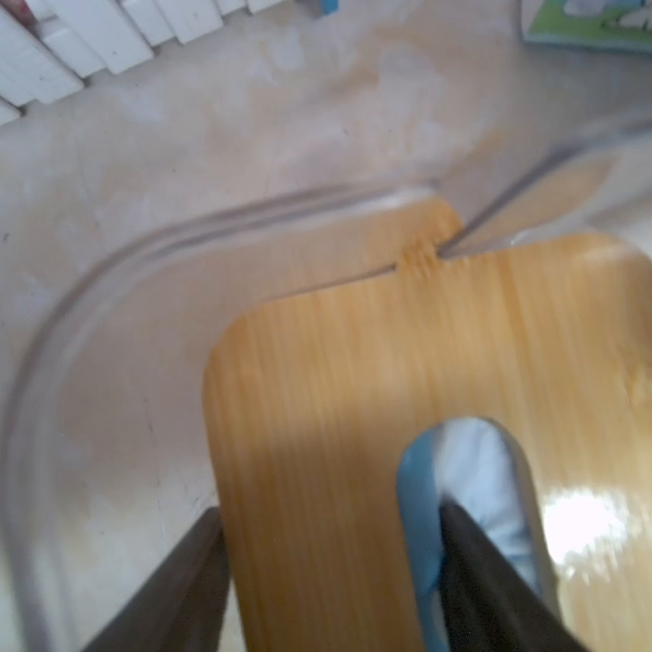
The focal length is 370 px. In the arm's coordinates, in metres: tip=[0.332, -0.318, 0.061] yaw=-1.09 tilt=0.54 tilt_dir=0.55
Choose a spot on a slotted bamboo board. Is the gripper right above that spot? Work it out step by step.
Slotted bamboo board: at (507, 349)
Where the gripper would land: (329, 529)
Gap right in the image ~ 0.040 m
Gap up in the image ~ 0.044 m
Image right, in the arm's axes = (cos(yaw), sin(yaw)) = (cos(-1.09), sin(-1.09)) = (0.462, -0.887)
Image up, in the arm's axes = (-sin(yaw), cos(yaw)) = (0.887, 0.462)
Move = gap right * image right + gap up * image up = 0.040 * (0.462, -0.887) + 0.044 * (0.887, 0.462) = (0.058, -0.015) m
Target = tip + move = (0.332, -0.318) + (0.058, -0.015) = (0.390, -0.333) m
Distance to move = sqrt(0.058**2 + (-0.015)**2) = 0.060 m
Lined up (within 0.02 m)? 0.060 >= 0.02, so no
